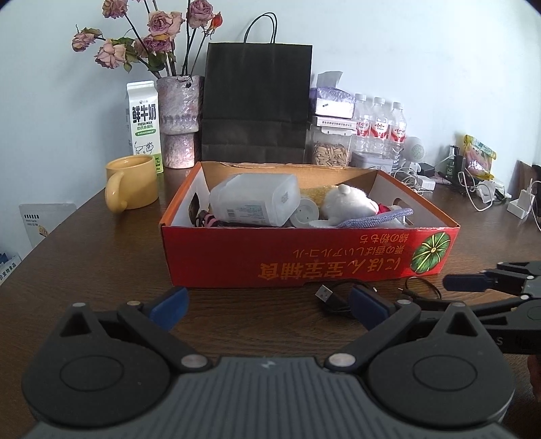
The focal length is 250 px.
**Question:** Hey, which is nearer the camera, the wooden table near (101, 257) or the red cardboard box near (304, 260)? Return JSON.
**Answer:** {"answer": "red cardboard box"}

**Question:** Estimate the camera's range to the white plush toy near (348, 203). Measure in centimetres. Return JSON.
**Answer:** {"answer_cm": 27.3}

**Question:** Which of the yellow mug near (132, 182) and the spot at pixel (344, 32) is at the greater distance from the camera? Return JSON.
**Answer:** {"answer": "spot at pixel (344, 32)"}

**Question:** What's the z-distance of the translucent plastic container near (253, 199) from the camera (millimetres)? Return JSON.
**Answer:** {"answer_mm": 253}

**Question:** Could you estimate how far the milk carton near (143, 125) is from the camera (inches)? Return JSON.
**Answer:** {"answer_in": 19.7}

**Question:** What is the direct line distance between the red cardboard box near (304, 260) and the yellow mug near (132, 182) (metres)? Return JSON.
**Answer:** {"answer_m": 0.310}

